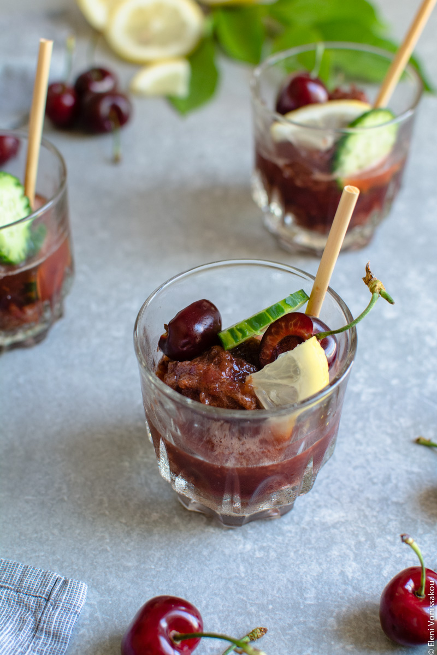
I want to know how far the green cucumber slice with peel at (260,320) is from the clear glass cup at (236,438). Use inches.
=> Around 1.8 inches.
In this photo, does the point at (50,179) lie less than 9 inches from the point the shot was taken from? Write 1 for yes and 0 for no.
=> 0
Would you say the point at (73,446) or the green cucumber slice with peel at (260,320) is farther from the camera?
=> It would be the point at (73,446).
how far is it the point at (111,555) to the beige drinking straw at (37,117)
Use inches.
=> Estimated: 7.4 inches.
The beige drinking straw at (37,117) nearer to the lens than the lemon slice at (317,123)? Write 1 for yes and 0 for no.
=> 1
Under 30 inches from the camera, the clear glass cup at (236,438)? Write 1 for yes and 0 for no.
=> 1
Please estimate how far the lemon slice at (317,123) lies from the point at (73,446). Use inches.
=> The distance is about 7.9 inches.
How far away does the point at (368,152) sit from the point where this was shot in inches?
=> The point at (368,152) sits about 18.9 inches away.
